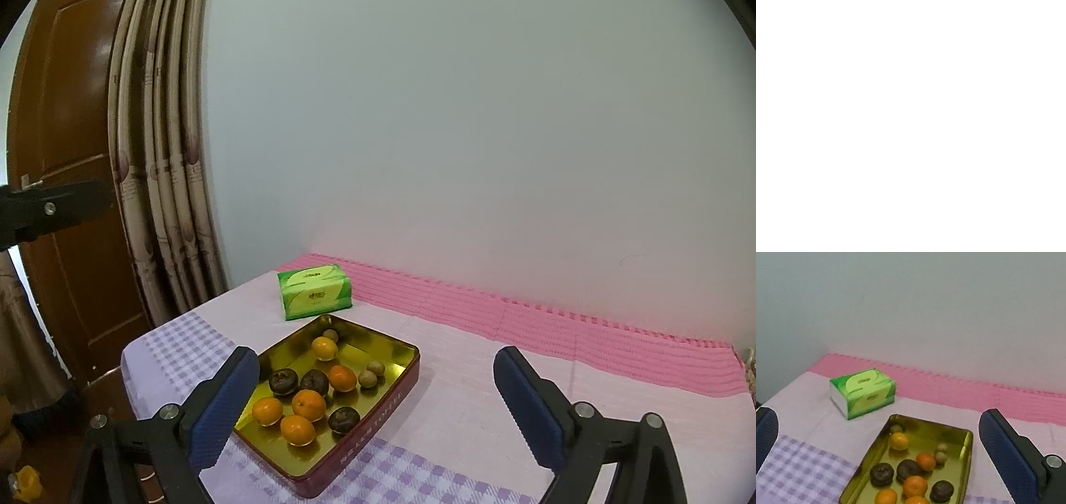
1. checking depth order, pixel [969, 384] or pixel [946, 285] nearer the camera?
pixel [946, 285]
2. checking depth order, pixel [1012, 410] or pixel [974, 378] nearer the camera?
pixel [1012, 410]
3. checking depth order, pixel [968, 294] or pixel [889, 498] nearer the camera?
pixel [889, 498]
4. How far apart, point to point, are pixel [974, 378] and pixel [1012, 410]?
16.4 cm
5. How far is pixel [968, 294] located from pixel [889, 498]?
51.8 cm
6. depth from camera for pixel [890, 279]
63.3 cm
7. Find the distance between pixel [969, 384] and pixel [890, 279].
38.4 cm
